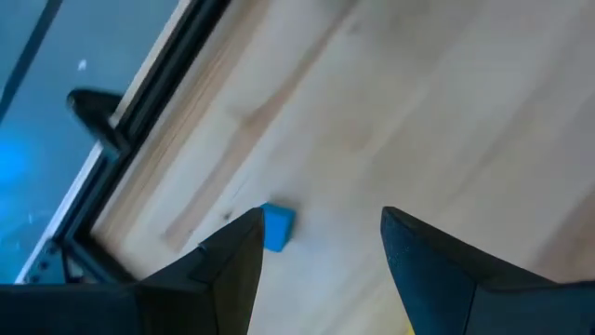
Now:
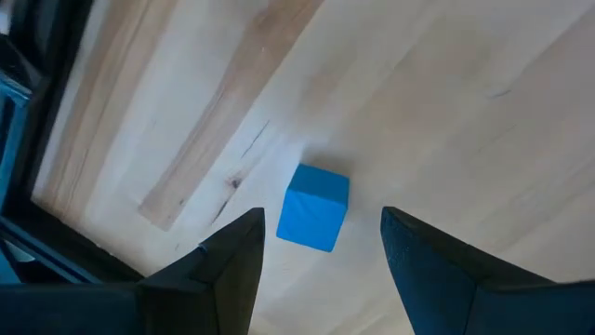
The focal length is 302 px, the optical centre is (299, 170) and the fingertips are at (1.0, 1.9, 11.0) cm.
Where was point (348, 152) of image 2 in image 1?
[295, 194]
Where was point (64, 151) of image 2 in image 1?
[122, 198]
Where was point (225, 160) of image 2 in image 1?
[221, 201]
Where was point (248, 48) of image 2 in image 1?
[239, 135]
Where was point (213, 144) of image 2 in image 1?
[215, 191]
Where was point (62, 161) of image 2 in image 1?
[119, 204]
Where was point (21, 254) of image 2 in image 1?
[75, 270]
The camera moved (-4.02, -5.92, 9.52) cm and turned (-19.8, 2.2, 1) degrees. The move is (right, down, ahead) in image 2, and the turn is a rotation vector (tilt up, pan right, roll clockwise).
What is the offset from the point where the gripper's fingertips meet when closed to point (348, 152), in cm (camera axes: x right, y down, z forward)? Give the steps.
Same point in image 1: (295, 194)
Lens distortion: small
Without the rotation = (295, 194) rotated by (19.8, -2.2, -1) degrees = (282, 88)
Shift in x = 282 − 348 = -66 px
Pixels from centre = 282 − 299 = -17 px
Depth = (focal length × move right − pixels from centre × move ahead) ÷ shift = (302 × (-4.02) − (-17) × 9.52) ÷ (-66) = (-1214.04 − (-161.84)) ÷ (-66) = -1052.2 ÷ (-66) = 15.9 cm
Right of the camera = (x − centre x) × depth ÷ focal length = (348 − 299) × 15.9 ÷ 302 = 2.6 cm
Down from the camera = (y − centre y) × depth ÷ focal length = (152 − 170) × 15.9 ÷ 302 = -0.9 cm
From the fingertips = (right, down, depth) − fingertips = (2.6, -0.9, 15.9) − (1.0, 1.9, 11.0) = (1.6, -2.8, 4.9) cm
Between the fingers? no
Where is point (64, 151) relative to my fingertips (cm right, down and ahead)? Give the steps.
Same point in image 1: (122, 198)
Lens distortion: small
Without the rotation = (122, 198) rotated by (19.8, -2.2, -1) degrees = (101, 95)
Shift in y = 95 − 151 = -56 px
Pixels from centre = 95 − 170 = -75 px
Depth = (focal length × move down − pixels from centre × move ahead) ÷ shift = (302 × (-5.92) − (-75) × 9.52) ÷ (-56) = (-1787.84 − (-714)) ÷ (-56) = -1073.84 ÷ (-56) = 19.2 cm
Right of the camera ≈ -15.1 cm
Down from the camera ≈ -1.2 cm
From the fingertips = (right, down, depth) − fingertips = (-15.1, -1.2, 19.2) − (1.0, 1.9, 11.0) = (-16.1, -3.1, 8.2) cm
Between the fingers? no
